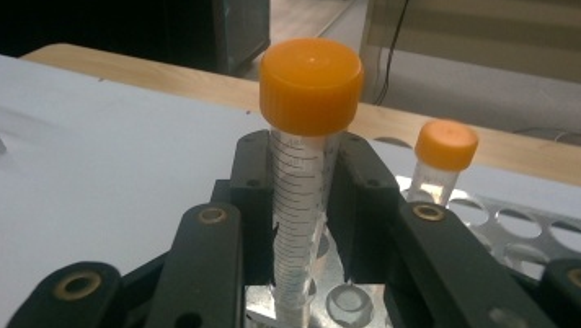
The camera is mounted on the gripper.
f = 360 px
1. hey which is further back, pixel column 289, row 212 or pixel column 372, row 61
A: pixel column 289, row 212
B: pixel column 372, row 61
B: pixel column 372, row 61
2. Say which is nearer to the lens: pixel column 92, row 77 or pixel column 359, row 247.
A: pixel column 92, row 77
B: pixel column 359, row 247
B: pixel column 359, row 247
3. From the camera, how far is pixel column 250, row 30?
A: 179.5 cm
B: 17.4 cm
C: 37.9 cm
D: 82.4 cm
A: 179.5 cm
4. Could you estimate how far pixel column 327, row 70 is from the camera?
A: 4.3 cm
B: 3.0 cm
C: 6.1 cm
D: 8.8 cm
C: 6.1 cm
